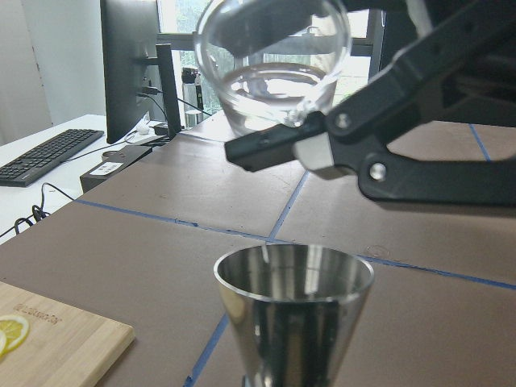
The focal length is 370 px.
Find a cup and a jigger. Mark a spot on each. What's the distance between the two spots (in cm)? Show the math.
Cup: pixel (271, 56), depth ≈ 15.2 cm
Jigger: pixel (312, 308), depth ≈ 17.7 cm
Difference in the image plane ≈ 11.2 cm
Depth difference = 17.7 - 15.2 = 2.5 cm
Distance = sqrt(difference in the image plane^2 + depth difference^2) = sqrt(11.2^2 + 2.5^2) = 11.5 cm
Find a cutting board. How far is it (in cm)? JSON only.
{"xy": [72, 344], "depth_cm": 40.2}
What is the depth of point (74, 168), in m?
1.110
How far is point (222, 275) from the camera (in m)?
0.222
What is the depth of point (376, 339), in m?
0.430
